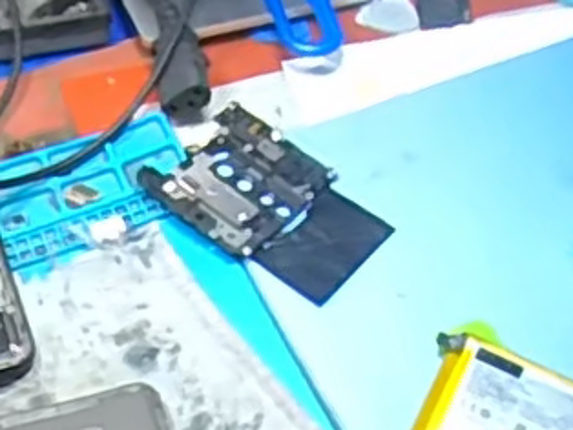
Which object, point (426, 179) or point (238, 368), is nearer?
point (238, 368)

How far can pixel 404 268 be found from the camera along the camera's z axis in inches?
16.09

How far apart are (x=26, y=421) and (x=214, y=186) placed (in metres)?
0.12

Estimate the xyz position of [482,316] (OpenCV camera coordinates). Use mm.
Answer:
(74, 38, 397)

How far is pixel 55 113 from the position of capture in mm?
456

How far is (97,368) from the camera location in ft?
1.23

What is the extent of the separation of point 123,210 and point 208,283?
4.9 cm

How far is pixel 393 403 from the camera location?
1.207 ft

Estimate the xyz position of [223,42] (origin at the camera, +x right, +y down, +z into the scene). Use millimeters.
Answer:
(-31, -84, 502)

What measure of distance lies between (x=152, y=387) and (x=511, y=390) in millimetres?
127

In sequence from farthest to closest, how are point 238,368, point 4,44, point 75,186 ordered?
point 4,44
point 75,186
point 238,368

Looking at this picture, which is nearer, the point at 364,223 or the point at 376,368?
the point at 376,368

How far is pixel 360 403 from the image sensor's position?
36.8 cm

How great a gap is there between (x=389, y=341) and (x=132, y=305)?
97mm

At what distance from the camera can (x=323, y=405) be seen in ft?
1.20

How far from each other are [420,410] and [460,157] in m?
0.13

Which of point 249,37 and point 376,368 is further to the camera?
point 249,37

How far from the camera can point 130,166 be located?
1.401ft

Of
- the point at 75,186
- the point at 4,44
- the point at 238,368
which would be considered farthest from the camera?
the point at 4,44

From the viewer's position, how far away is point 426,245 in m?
0.41

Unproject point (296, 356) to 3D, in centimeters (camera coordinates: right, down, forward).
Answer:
(0.4, 5.2, 38.1)

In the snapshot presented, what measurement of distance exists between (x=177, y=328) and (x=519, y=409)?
0.12 m

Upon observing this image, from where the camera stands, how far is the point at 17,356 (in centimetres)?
36.6
